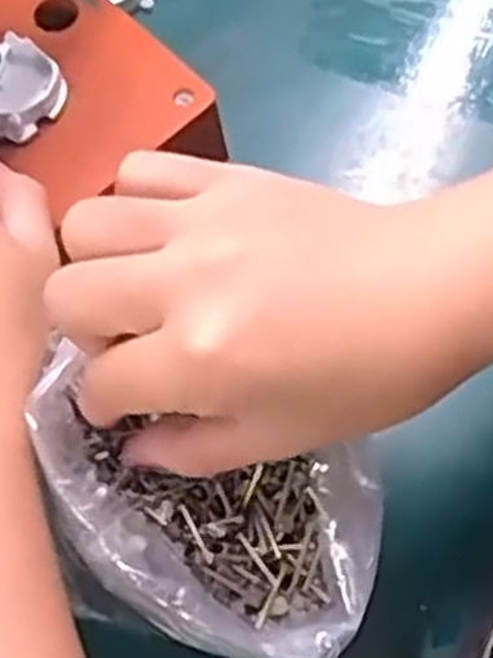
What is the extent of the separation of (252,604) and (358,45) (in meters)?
0.273

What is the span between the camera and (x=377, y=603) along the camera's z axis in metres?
0.360

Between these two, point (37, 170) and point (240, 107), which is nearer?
point (37, 170)

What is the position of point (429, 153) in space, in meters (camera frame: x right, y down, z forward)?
(0.081, -0.077, 0.428)

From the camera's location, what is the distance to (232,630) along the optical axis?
0.924 feet

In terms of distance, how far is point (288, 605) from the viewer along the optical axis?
293 mm

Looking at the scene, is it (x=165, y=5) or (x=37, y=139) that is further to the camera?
(x=165, y=5)

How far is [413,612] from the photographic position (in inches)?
14.09

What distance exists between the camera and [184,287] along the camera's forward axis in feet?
0.799

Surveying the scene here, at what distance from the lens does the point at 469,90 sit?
0.436 metres

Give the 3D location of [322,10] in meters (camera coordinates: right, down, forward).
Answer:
(0.037, -0.153, 0.469)

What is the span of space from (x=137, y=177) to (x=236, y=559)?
0.116 meters

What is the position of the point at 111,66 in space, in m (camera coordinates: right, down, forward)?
(-0.051, -0.099, 0.373)

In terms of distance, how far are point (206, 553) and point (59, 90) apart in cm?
18.2

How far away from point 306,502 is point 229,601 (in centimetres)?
3.7

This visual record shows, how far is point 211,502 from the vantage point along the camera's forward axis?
0.301m

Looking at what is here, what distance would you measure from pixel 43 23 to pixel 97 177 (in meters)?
0.071

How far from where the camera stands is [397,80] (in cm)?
44.4

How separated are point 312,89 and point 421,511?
0.651ft

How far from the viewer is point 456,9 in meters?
0.453
